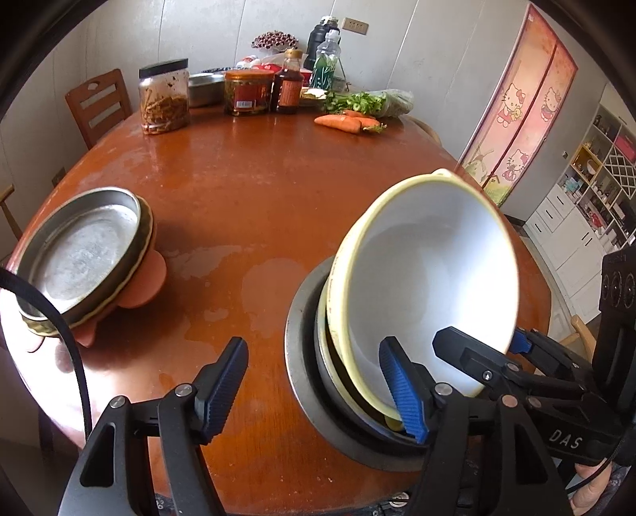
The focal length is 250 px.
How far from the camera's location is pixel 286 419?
0.130 m

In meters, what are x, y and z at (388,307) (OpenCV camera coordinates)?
(0.039, 0.016, 0.127)

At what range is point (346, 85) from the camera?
2.407 feet

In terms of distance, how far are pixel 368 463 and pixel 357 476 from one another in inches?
1.93

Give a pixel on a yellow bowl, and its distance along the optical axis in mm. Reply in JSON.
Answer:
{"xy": [429, 269], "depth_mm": 129}

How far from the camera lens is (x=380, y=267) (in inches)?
4.74

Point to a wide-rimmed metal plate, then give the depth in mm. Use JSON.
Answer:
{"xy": [295, 369], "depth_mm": 107}

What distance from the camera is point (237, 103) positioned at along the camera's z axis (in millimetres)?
366

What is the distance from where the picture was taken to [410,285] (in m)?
0.129

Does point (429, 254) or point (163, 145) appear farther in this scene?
point (163, 145)

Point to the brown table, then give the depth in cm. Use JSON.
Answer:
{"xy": [258, 190], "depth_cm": 25.0}

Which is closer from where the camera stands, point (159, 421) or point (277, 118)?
point (159, 421)

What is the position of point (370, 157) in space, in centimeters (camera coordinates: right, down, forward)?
(9.0, -19.7, 36.0)

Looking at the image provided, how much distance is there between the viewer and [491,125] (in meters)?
1.133

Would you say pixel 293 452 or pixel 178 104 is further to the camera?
pixel 178 104

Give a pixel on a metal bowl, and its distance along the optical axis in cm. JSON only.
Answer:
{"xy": [205, 89], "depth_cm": 37.1}

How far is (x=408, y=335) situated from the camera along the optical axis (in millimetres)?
130

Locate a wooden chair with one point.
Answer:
[99,103]

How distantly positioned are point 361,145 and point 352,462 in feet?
1.473

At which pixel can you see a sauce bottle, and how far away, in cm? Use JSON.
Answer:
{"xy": [288, 81], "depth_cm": 36.2}

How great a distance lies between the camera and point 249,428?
4.81 inches

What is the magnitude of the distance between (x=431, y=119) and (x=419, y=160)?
1.155m

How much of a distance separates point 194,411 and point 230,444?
2.90 inches
